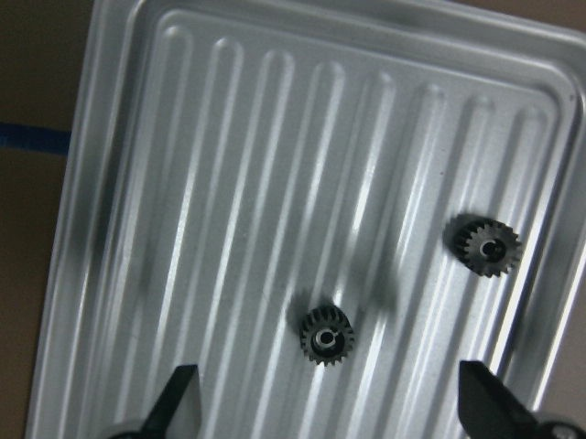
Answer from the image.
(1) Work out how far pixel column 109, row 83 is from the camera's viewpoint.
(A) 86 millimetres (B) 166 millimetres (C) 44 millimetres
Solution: (B) 166 millimetres
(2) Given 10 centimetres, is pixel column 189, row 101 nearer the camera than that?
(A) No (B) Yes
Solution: (A) No
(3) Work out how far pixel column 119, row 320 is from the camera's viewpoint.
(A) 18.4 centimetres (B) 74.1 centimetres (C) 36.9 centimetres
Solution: (A) 18.4 centimetres
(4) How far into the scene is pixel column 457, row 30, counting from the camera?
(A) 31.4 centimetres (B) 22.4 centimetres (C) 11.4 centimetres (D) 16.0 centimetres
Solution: (D) 16.0 centimetres
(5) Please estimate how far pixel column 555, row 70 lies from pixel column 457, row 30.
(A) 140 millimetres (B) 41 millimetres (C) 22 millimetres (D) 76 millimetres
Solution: (B) 41 millimetres
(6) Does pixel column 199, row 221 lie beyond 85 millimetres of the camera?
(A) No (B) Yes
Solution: (B) Yes
